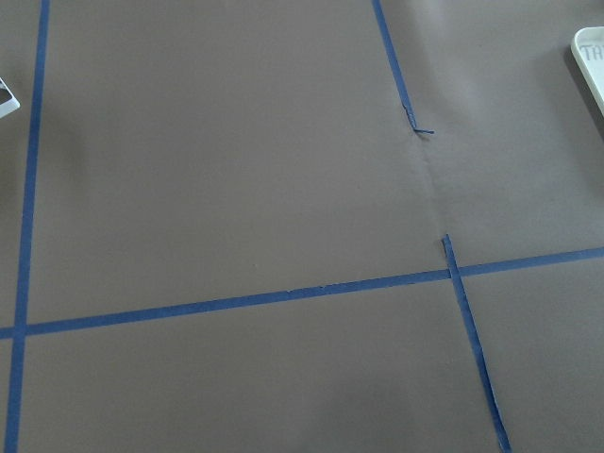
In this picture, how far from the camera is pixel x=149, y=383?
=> 0.371 m
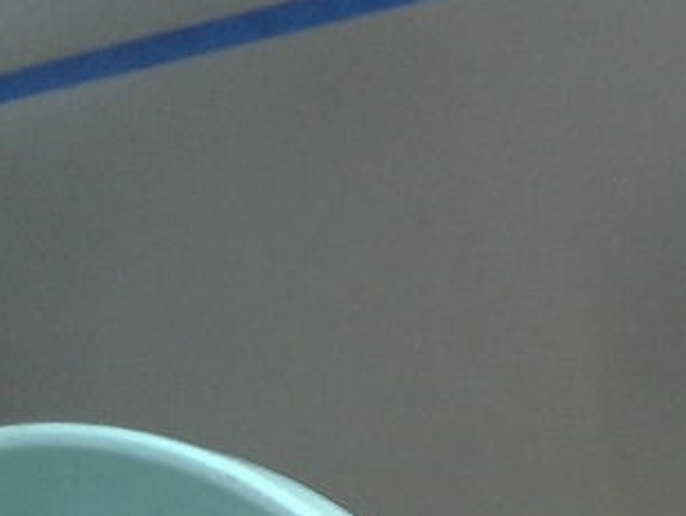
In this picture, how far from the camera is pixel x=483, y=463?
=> 0.277 m
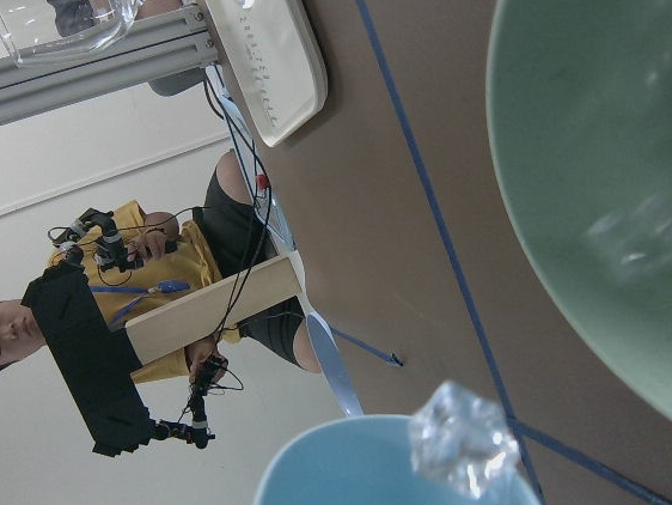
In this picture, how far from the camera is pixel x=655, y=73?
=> 0.155 m
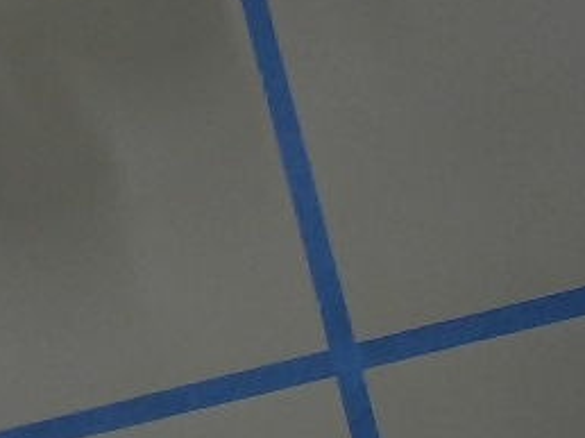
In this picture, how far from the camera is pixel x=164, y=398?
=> 0.389 m
